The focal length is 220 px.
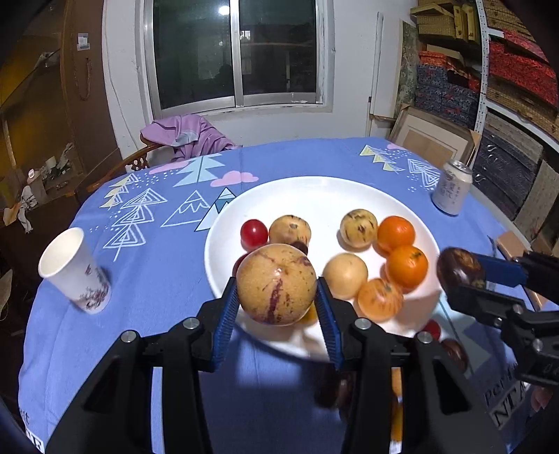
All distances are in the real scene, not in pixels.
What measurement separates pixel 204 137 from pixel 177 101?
0.558m

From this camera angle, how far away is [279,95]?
118.4cm

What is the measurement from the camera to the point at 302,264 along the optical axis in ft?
0.342

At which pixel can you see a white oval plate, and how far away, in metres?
[315, 196], 0.302 metres

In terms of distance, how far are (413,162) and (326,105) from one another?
3.346 ft

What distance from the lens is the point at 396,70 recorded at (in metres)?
0.989

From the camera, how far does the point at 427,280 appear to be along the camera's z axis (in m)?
0.175

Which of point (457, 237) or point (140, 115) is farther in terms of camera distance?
point (140, 115)

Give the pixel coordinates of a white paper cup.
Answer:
(73, 270)

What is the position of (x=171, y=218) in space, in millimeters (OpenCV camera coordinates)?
(-160, -18, 300)

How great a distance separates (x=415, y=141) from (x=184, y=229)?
140.4cm

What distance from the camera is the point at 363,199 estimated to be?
28.9 centimetres

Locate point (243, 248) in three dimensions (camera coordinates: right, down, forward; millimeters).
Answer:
(-36, 20, 235)

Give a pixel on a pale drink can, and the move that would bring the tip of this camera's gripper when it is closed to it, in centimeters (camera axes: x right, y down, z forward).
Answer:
[451, 191], offset (29.8, -10.1, 14.1)

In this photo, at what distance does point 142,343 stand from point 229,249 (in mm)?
162

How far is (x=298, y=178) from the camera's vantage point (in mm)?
307

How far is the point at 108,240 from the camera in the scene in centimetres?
26.5

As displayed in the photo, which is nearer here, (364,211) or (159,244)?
(364,211)

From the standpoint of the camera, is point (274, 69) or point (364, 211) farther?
point (274, 69)

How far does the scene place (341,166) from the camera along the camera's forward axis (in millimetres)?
416
